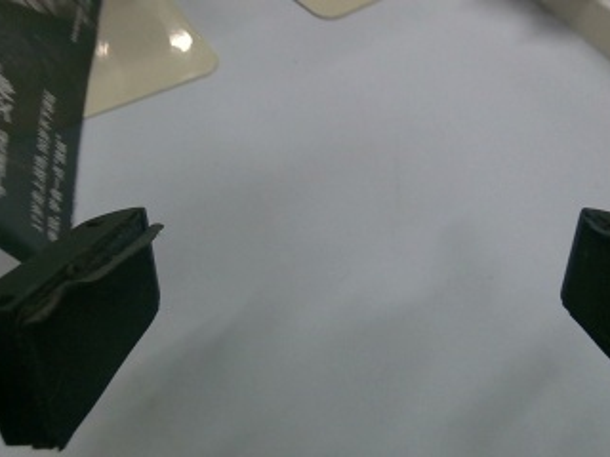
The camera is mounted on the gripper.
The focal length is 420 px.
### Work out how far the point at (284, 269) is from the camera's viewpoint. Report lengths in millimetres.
129 mm

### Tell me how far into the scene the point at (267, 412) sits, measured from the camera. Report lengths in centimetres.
10.8 cm

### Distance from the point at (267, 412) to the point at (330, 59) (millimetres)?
144 mm

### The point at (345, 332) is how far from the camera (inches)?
4.7 in

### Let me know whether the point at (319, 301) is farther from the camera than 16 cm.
no

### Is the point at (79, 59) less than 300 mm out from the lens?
yes

